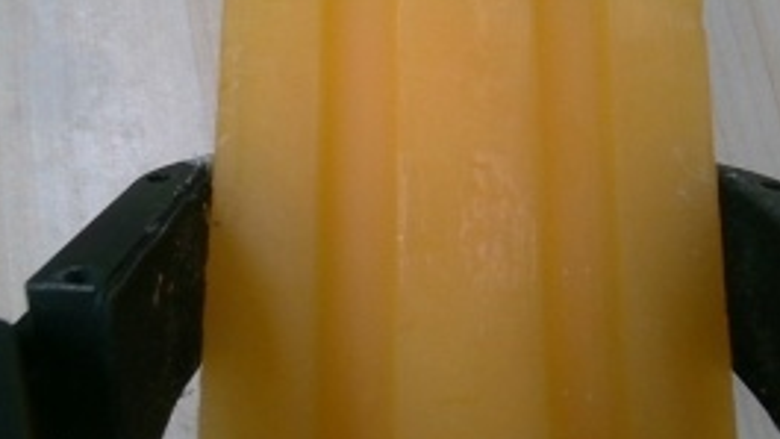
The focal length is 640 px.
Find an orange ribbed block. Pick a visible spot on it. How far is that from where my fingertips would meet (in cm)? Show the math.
Where the fingertips would meet: at (441, 184), depth ≈ 11.2 cm
Orange ribbed block: at (466, 349), depth ≈ 7.6 cm
Ahead = object depth - fingertip depth = 7.6 - 11.2 = -3.6 cm
Right of the fingertips ≈ 0.0 cm
Down from the fingertips ≈ 1.7 cm
Distance = √(ahead² + right² + down²) = √((-3.6)² + 0.0² + 1.7²) = 4.0 cm
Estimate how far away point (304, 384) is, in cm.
7.7
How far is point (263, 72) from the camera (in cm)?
8.4
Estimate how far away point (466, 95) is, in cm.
8.2
